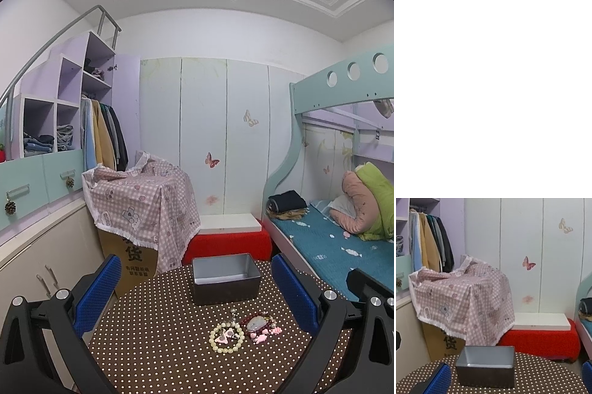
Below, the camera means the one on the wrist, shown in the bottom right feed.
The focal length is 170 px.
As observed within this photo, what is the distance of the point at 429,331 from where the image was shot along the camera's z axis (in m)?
1.146

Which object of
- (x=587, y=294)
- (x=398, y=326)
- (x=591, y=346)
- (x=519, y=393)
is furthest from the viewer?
(x=587, y=294)

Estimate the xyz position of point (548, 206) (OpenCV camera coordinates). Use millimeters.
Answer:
(480, -871, 1407)

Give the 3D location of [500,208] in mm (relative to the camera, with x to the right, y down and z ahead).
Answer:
(43, -853, 1506)

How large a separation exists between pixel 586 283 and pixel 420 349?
1578mm

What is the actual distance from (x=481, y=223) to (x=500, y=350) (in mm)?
1445

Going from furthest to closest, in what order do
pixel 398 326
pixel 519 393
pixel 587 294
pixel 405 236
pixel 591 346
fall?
pixel 587 294 → pixel 405 236 → pixel 591 346 → pixel 398 326 → pixel 519 393

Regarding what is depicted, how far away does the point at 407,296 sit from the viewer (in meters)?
1.130

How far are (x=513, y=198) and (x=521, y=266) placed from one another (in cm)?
69.4

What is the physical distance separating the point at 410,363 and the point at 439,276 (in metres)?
0.655

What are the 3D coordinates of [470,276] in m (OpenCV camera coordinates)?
(-0.193, -0.161, 1.377)

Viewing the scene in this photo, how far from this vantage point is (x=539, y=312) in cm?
170.2

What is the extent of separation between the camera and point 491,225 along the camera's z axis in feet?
5.144

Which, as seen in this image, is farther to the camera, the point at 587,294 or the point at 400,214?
the point at 587,294

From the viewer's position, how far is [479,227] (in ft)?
5.219

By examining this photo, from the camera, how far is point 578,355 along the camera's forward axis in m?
1.459

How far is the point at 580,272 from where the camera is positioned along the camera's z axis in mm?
1504

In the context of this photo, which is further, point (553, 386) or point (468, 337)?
point (468, 337)

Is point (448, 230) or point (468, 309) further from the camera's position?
point (448, 230)

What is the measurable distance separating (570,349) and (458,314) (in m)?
1.036

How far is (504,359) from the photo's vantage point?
39.2cm

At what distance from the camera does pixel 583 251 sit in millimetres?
1443

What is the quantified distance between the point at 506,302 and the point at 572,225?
0.970 meters
